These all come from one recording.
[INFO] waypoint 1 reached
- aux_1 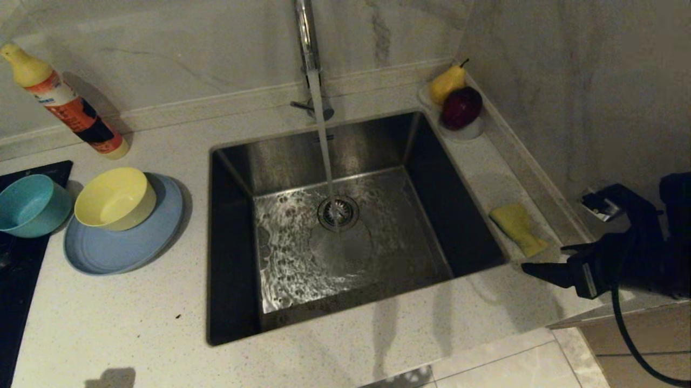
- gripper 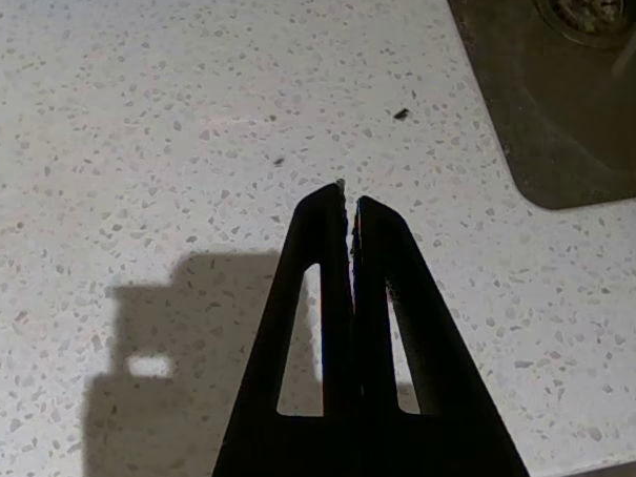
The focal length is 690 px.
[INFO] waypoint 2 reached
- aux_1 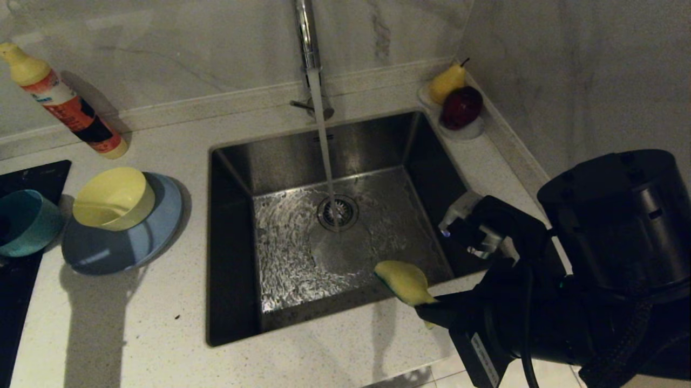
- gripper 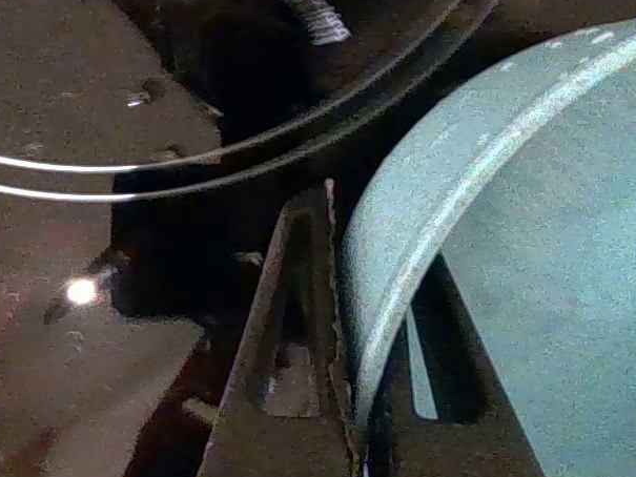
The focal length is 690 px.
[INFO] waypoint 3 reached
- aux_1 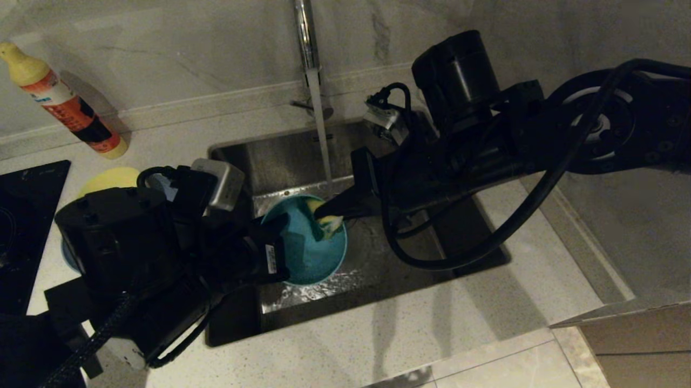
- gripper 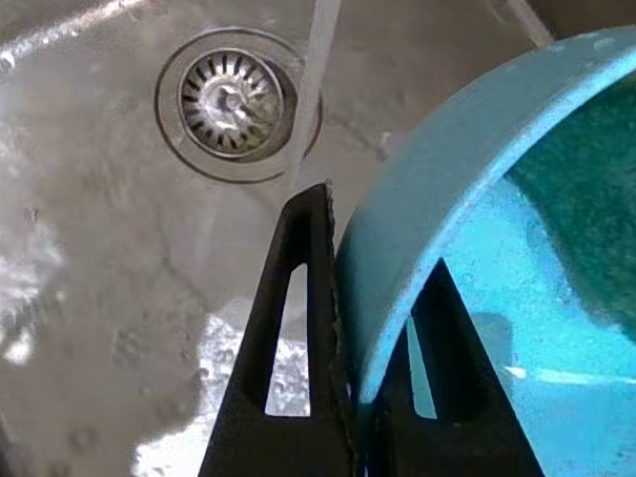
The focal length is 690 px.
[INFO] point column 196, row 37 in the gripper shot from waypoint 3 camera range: 473mm
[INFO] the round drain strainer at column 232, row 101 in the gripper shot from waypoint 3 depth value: 467mm
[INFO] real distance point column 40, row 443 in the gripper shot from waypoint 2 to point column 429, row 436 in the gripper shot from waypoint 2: 100mm
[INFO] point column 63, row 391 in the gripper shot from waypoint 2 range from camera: 143mm
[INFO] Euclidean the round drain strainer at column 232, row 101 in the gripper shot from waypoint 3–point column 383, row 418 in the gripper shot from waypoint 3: 404mm
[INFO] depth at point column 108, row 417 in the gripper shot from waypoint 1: 226mm
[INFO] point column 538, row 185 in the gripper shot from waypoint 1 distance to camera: 286mm
